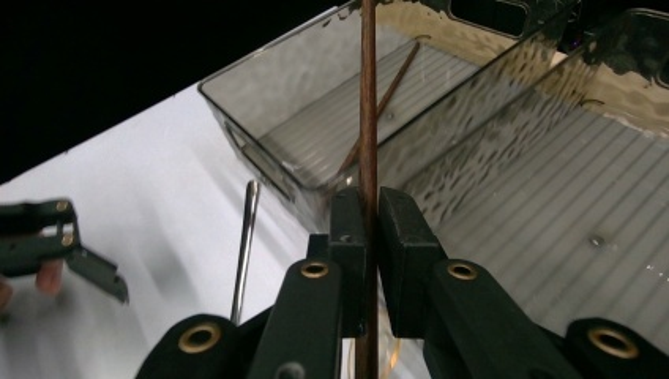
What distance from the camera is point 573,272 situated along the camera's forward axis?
0.674 feet

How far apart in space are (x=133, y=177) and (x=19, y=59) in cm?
28.1

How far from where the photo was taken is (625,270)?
0.659 feet

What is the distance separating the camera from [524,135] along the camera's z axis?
245 millimetres

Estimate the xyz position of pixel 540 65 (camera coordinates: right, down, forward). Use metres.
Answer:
(0.168, -0.101, 0.278)

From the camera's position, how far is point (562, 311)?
0.634ft

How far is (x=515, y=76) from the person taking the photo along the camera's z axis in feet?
0.846

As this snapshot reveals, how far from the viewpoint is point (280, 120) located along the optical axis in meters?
0.332

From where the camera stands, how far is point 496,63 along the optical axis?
22.5 centimetres

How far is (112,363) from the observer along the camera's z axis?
219 millimetres

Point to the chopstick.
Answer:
(366,119)

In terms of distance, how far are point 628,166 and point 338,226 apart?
0.877 ft

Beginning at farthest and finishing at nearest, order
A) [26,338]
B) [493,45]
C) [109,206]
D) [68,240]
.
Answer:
[493,45], [109,206], [26,338], [68,240]

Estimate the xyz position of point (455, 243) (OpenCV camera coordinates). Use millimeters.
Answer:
(81, 36, 229)

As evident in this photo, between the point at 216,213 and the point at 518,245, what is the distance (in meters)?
0.224

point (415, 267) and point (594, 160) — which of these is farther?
point (594, 160)

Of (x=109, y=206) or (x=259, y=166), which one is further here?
(x=109, y=206)

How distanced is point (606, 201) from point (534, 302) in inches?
3.72
